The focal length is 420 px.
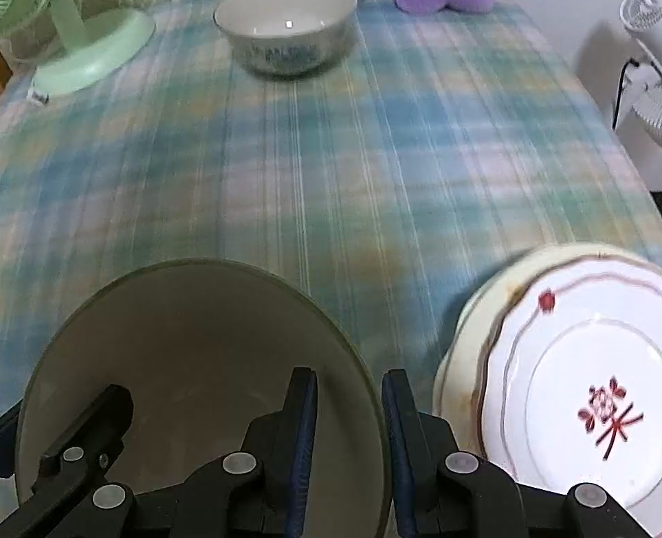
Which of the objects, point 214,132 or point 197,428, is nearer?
point 197,428

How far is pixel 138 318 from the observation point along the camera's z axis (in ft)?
0.449

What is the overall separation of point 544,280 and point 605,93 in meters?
0.766

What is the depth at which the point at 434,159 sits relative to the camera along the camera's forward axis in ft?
1.034

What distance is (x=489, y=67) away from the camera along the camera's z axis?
14.66 inches

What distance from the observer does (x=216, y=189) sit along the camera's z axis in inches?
12.24

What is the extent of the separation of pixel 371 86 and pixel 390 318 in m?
0.222

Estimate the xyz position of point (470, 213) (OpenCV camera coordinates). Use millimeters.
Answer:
(100, -40, 291)

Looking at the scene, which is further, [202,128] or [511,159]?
[202,128]

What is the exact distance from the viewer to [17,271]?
288 millimetres

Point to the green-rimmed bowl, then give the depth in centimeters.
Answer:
[184, 388], 15.3 centimeters

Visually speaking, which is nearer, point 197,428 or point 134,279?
point 134,279

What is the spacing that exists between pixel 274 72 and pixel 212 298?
278 mm

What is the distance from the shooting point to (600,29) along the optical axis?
1.849ft

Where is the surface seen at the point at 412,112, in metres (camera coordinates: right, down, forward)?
(0.069, -0.134, 0.341)

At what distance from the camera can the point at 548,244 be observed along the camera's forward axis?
10.86 inches

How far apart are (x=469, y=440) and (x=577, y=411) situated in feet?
0.244

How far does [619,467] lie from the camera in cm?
17.9
